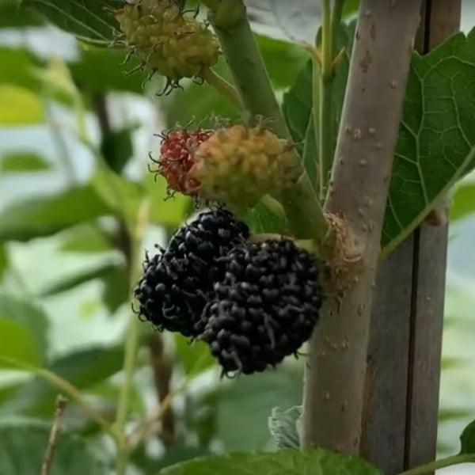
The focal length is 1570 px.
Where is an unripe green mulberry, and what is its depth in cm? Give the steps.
Position in the image: (244, 165)
Edge pixels: (190, 170), (298, 160)
Size in pixels = √((298 - 190)² + (170 - 160)²) = 108 px
Actual size ≈ 1.7 cm
Distance = focal length · actual size / size in pixels = 1570 · 1.7 / 108 = 24.7 cm
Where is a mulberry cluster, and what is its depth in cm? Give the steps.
Position in the image: (232, 292)
Edge pixels: (145, 264), (316, 321)
Size in pixels = √((316 - 145)² + (321 - 264)²) = 180 px
Actual size ≈ 2.9 cm
Distance = focal length · actual size / size in pixels = 1570 · 2.9 / 180 = 25.3 cm
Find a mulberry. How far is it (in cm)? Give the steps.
Position in the image: (261, 306)
Edge pixels: (223, 373), (298, 248)
Size in pixels = √((298 - 223)² + (373 - 248)²) = 146 px
Actual size ≈ 2.3 cm
Distance = focal length · actual size / size in pixels = 1570 · 2.3 / 146 = 24.7 cm
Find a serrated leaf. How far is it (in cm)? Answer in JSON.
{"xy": [286, 427], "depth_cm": 31.1}
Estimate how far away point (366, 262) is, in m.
0.268
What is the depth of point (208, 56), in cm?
25.5
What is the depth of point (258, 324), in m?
0.245
